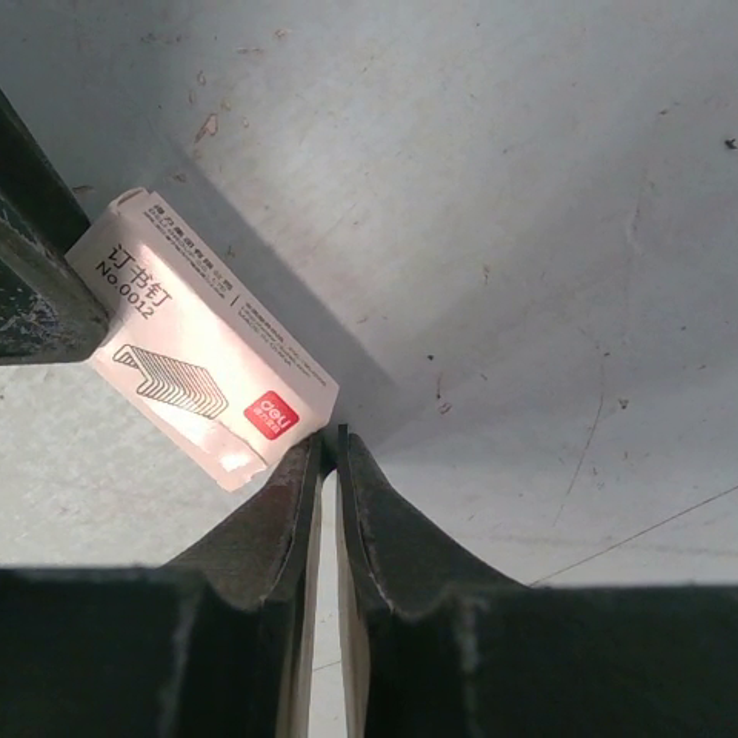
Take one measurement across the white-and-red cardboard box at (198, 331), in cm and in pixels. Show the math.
True size ≈ 3.2 cm
Opposite edges: (127, 399), (245, 288)
Apparent size = √((245 − 127)² + (399 − 288)²) = 162 px
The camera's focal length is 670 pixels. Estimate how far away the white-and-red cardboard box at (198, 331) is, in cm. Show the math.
Depth = focal length × true size ÷ apparent size = 670 × 3.2 ÷ 162 = 13.2 cm
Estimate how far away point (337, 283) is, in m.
0.14
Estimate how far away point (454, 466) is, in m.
0.15
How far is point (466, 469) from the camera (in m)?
0.15
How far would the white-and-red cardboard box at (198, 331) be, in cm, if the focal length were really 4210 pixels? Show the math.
Depth = focal length × true size ÷ apparent size = 4210 × 3.2 ÷ 162 = 83.2 cm
